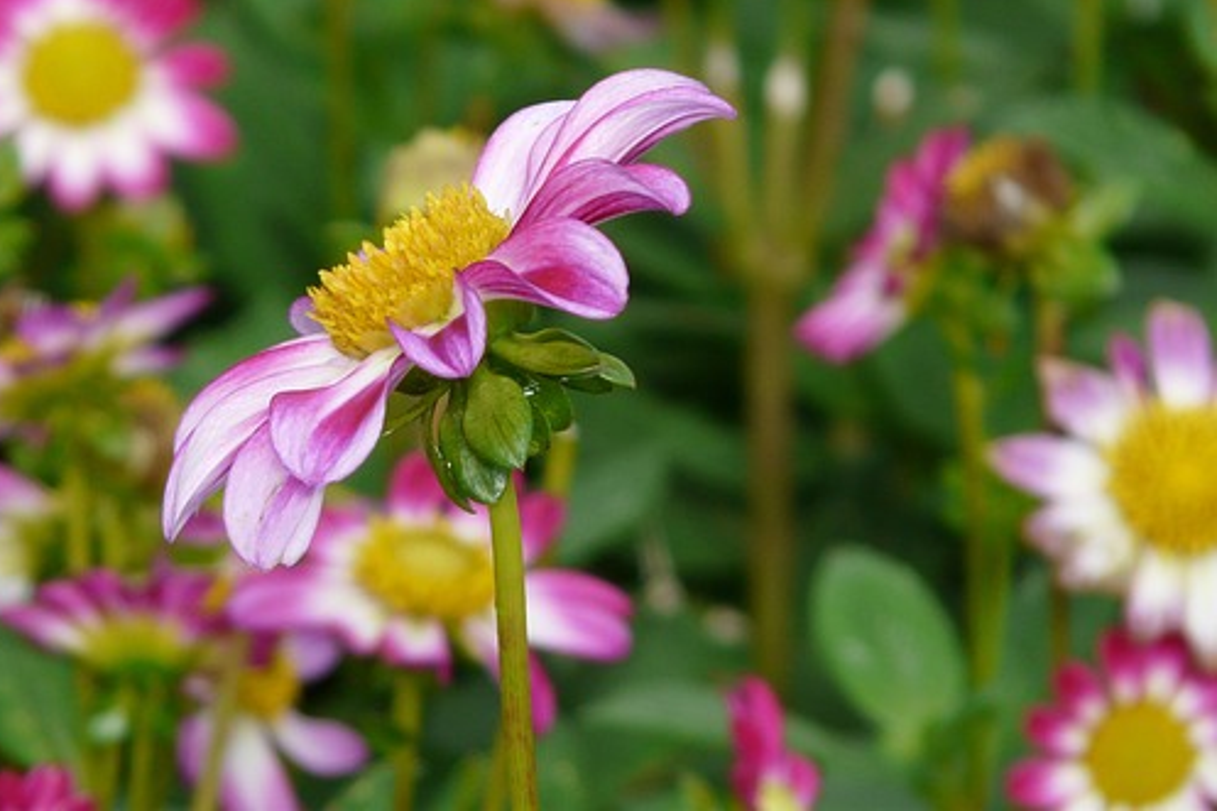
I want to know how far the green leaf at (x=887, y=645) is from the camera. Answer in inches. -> 19.1 in
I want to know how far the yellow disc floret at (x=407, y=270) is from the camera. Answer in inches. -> 13.3 in
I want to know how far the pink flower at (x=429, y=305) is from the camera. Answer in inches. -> 13.1 in
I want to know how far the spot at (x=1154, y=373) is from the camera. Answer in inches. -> 19.0 in
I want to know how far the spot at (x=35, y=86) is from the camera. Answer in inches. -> 23.7 in
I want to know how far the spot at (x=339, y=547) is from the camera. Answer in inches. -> 17.7 in
